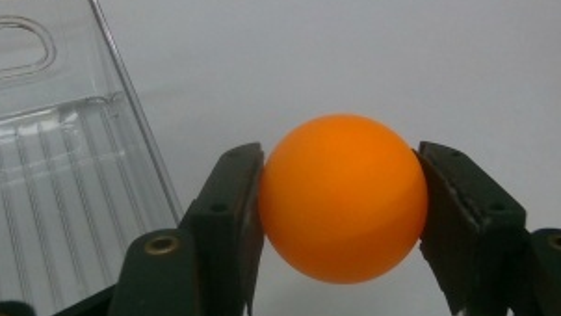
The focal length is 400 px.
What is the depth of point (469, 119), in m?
0.285
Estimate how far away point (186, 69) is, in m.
0.245
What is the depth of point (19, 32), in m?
0.227
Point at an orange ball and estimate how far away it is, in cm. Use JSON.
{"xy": [342, 184], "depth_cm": 7.2}
